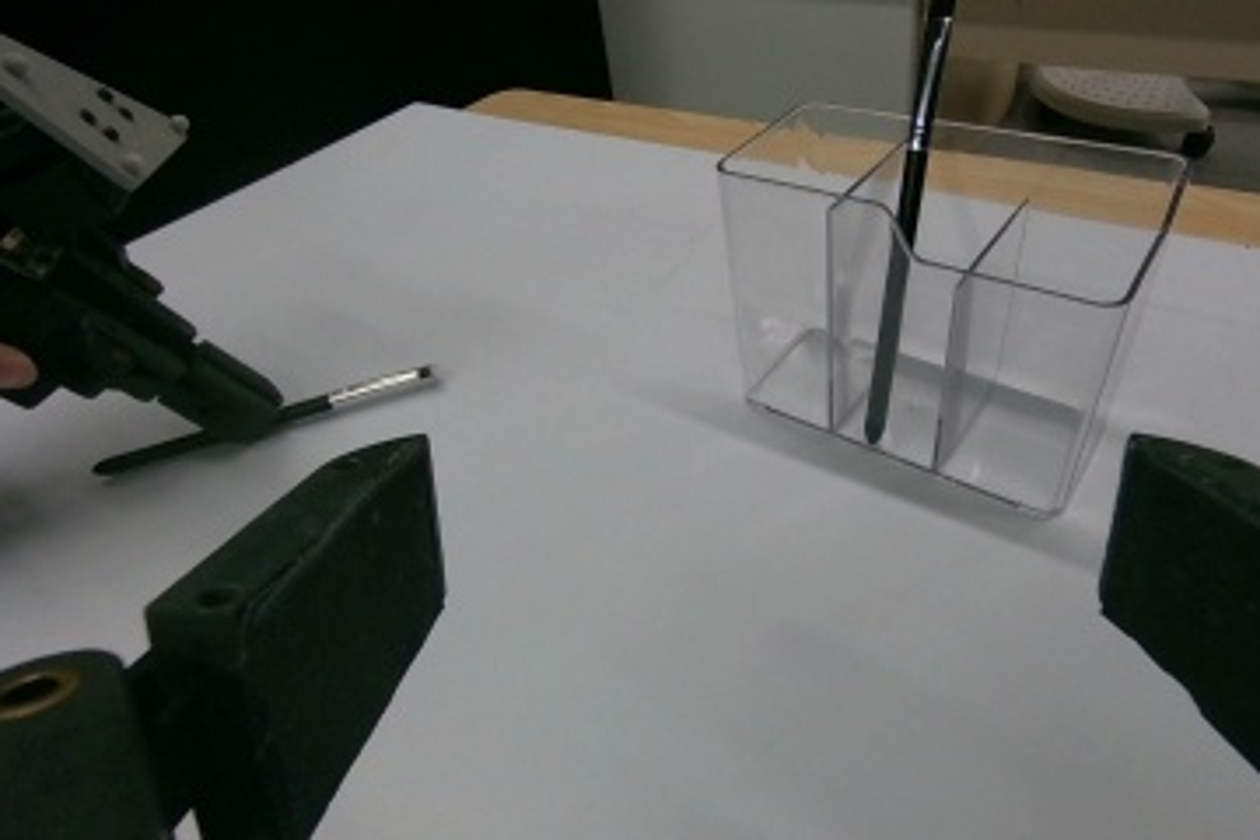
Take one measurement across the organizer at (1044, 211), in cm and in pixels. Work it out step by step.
Physical size ≈ 12.5 cm
Edges: (724, 204), (1125, 342)
Size in pixels = sqrt((1125 - 724)^2 + (342 - 204)^2) = 424 px
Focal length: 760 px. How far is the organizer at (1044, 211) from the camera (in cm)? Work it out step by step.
Distance = focal length * physical size / size in pixels = 760 * 12.5 / 424 = 22.4 cm
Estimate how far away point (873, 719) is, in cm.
20.8
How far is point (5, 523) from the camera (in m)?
0.309
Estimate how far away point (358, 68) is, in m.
1.294
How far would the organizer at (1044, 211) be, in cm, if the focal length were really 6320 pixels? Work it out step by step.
Distance = focal length * physical size / size in pixels = 6320 * 12.5 / 424 = 186.3 cm
